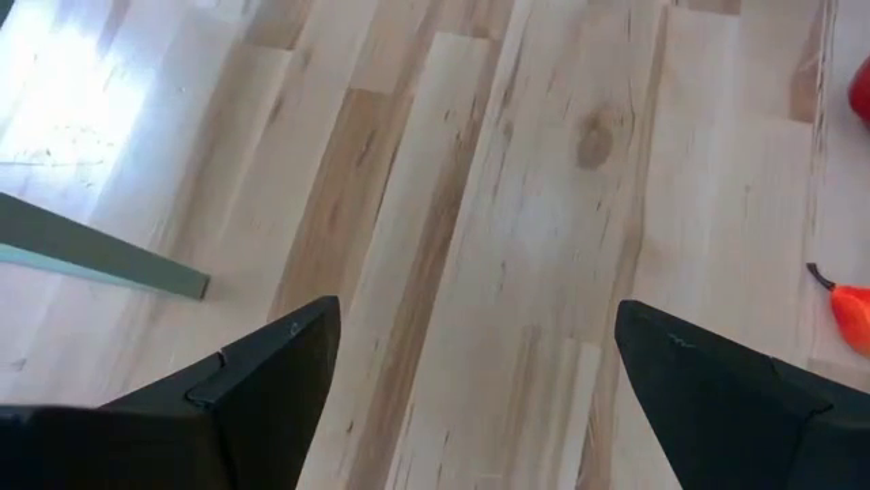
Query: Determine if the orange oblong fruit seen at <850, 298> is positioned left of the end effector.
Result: no
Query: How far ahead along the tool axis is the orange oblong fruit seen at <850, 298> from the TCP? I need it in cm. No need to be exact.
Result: 9 centimeters
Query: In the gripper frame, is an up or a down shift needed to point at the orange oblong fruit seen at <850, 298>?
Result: down
